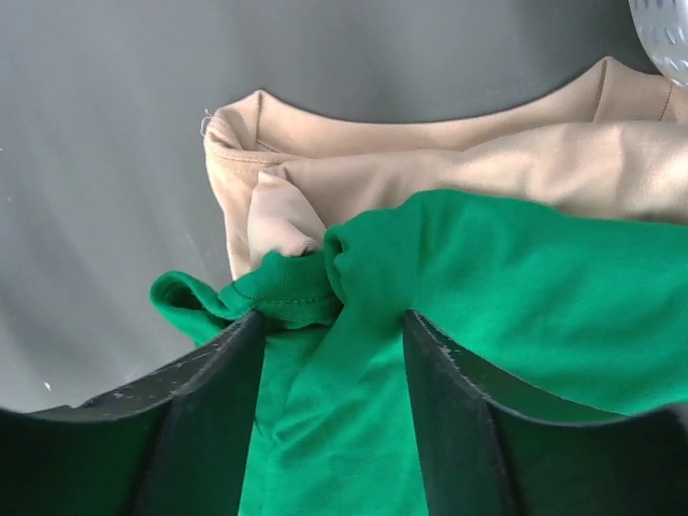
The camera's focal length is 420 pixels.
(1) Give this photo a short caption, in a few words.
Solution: Gripper over crumpled garments
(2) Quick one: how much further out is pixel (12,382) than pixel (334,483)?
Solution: 11 cm
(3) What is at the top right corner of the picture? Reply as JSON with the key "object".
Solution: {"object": "part of a light grey or white object with small slots along its edge"}
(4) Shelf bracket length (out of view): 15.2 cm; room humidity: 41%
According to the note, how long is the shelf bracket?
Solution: The shelf bracket is 15.2 cm long.
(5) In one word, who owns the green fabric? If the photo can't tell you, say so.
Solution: Unknown
